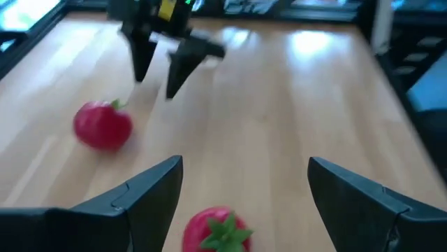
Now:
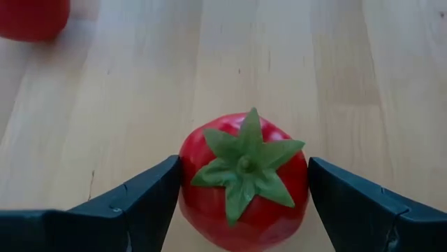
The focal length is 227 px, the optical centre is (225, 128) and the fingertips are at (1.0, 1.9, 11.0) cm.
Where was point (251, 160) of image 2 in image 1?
[229, 237]
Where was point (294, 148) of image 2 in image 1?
[249, 233]
